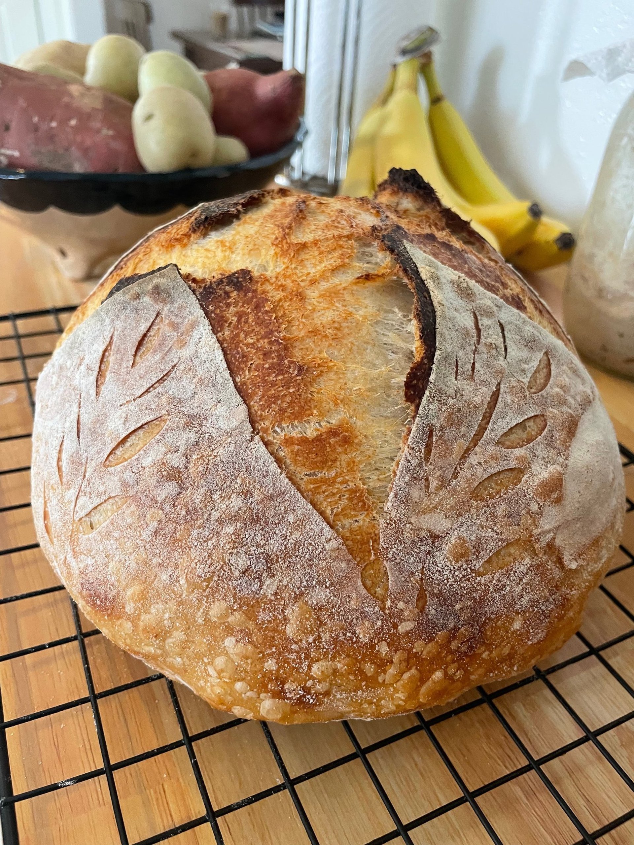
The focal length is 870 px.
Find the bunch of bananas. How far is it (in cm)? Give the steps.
Position in the image: (449, 168)
Edges: (373, 104), (560, 263)
Size in the image = sqrt((560 - 373)**2 + (263 - 104)**2) = 245 px
Real size ~ 16.0 cm
Depth = focal length * real size / size in the image = 870 * 16.0 / 245 = 56.8 cm
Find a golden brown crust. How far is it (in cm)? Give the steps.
Position in the image: (324, 457)
Edges: (41, 394), (619, 525)
Size in the image = sqrt((619 - 41)**2 + (525 - 394)**2) = 593 px
Real size ~ 20.9 cm
Depth = focal length * real size / size in the image = 870 * 20.9 / 593 = 30.7 cm
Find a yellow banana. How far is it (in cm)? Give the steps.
Position in the image: (487, 182)
Edges: (421, 68), (551, 264)
Size in the image = sqrt((551 - 421)**2 + (264 - 68)**2) = 235 px
Real size ~ 16.0 cm
Depth = focal length * real size / size in the image = 870 * 16.0 / 235 = 59.2 cm
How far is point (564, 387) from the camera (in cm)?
32.8
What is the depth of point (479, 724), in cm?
31.4
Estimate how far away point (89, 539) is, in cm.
30.6
